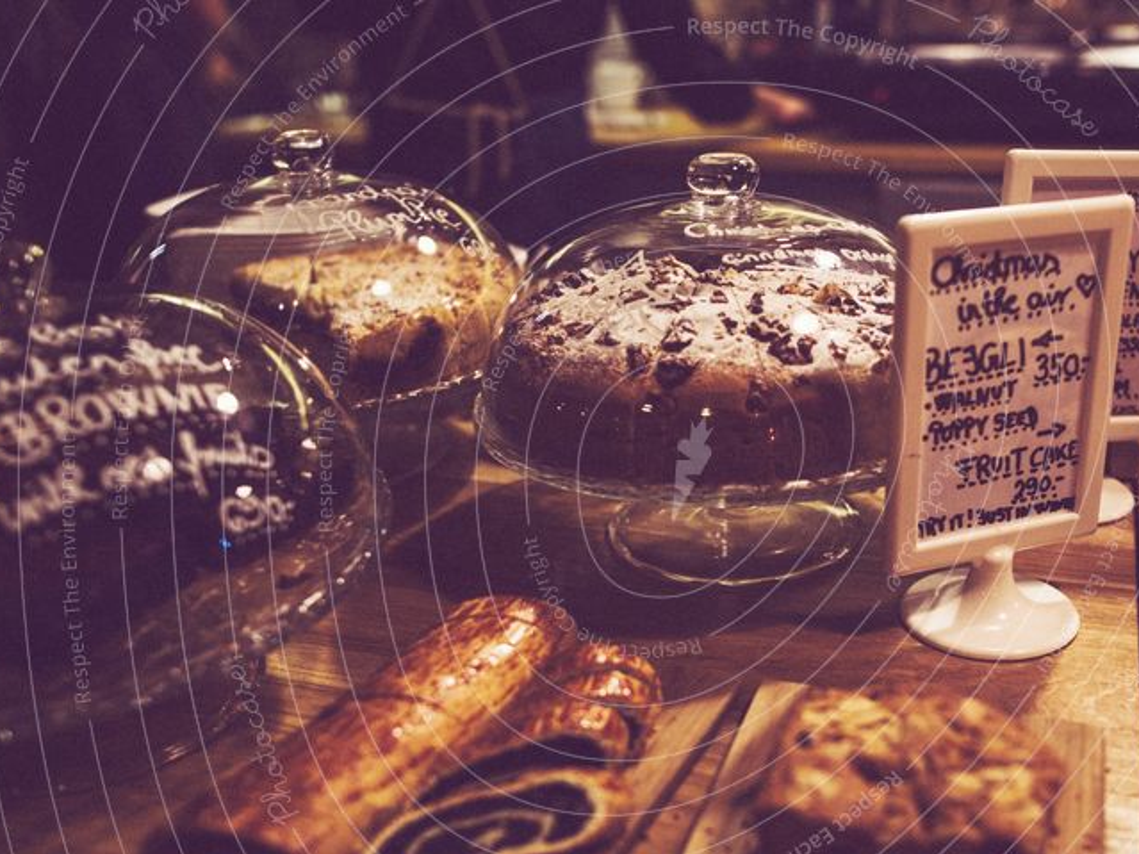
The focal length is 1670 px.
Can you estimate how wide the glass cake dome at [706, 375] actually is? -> around 24.2 centimetres
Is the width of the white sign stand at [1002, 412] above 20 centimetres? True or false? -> false
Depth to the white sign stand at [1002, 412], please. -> around 89.8 centimetres
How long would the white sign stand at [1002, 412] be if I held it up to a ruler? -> around 24.3 centimetres
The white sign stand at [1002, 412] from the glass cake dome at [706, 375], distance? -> around 16.3 centimetres
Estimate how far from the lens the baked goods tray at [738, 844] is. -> around 75.1 centimetres
